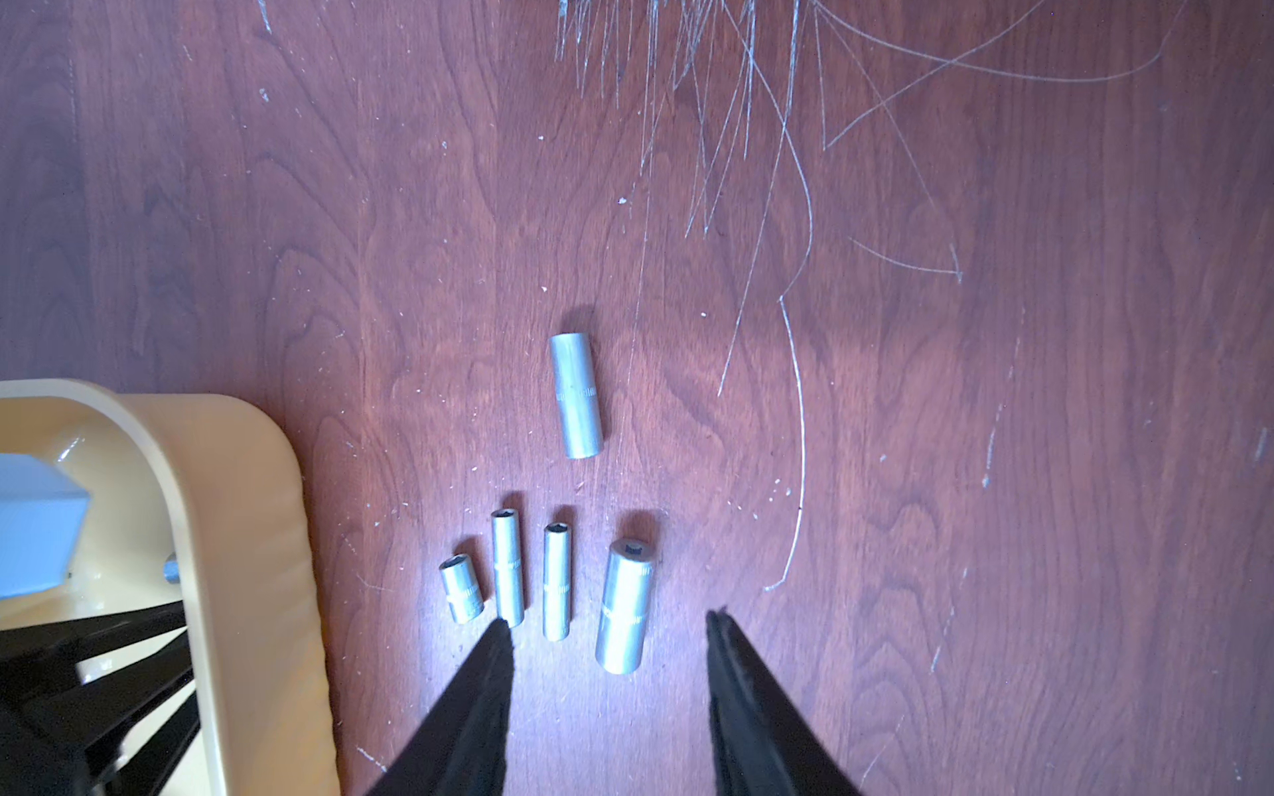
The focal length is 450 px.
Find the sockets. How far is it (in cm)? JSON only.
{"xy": [558, 579], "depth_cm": 19.0}
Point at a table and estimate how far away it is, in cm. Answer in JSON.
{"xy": [966, 413], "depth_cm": 17.2}
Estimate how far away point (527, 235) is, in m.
0.190
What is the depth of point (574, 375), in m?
0.177
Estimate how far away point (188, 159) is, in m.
0.209
